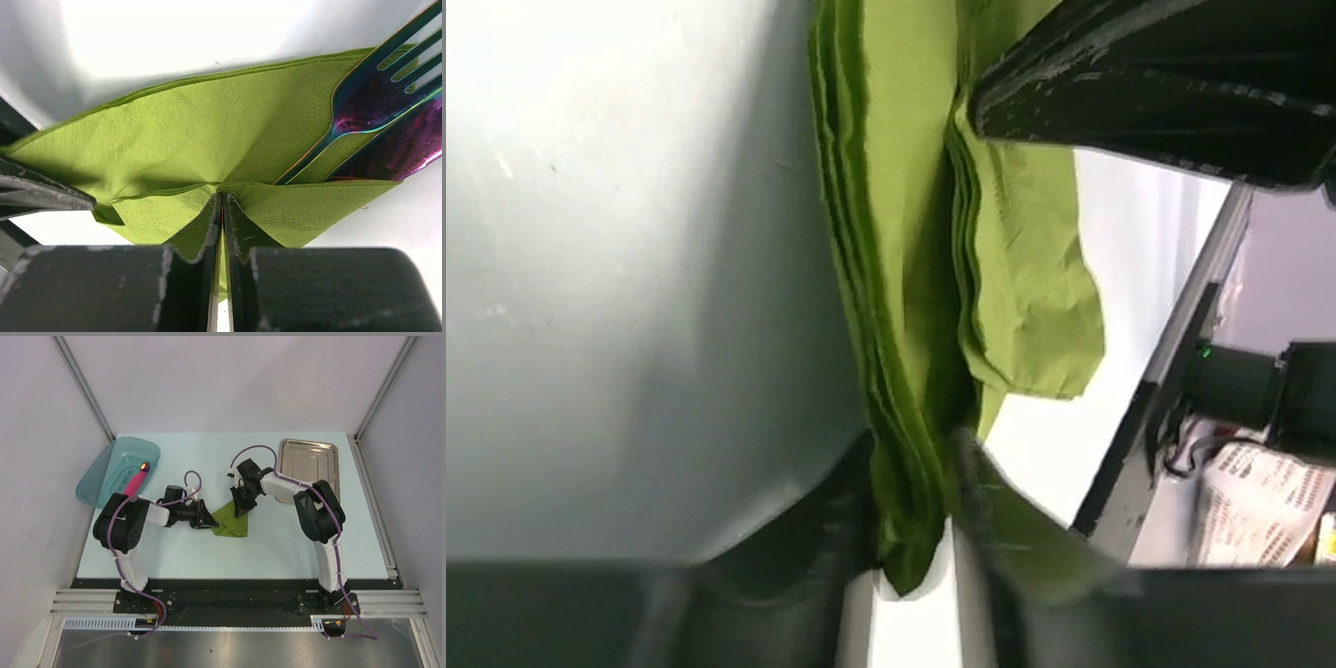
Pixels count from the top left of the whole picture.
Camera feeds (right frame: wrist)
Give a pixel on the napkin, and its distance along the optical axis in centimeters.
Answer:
[898, 287], 13.1 centimeters

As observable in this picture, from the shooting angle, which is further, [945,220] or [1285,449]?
[1285,449]

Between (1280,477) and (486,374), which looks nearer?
(486,374)

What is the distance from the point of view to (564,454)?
0.095m

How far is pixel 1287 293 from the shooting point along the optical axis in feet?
2.516

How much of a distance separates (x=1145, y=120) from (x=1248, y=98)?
0.022 metres

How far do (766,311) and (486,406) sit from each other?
0.049 m

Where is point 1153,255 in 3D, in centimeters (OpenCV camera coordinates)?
(15.3, -4.5, 39.4)

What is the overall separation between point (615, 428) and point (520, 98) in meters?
0.046

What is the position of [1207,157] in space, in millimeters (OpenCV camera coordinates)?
(76, -42, 163)

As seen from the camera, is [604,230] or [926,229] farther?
[926,229]

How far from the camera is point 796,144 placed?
0.122 metres

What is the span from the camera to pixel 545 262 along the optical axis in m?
0.089

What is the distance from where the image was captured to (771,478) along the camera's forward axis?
134 millimetres

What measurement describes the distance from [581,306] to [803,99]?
54 mm

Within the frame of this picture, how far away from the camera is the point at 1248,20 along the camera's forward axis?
138 millimetres

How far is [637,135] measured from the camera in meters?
0.096

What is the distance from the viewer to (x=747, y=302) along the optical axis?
0.120 m
